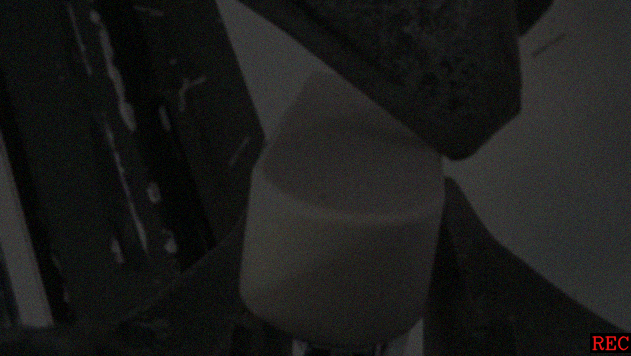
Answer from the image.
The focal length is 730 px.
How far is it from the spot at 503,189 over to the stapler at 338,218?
144 mm
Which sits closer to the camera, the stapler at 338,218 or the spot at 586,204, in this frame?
the stapler at 338,218
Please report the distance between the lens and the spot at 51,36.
263 mm
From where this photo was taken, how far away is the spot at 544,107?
218 mm
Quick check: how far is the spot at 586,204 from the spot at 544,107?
32 mm
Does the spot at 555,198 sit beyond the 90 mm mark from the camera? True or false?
true
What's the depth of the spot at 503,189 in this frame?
219 mm
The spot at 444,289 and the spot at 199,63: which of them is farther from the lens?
the spot at 199,63
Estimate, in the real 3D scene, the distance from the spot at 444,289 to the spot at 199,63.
189 mm
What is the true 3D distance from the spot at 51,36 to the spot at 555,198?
182 mm
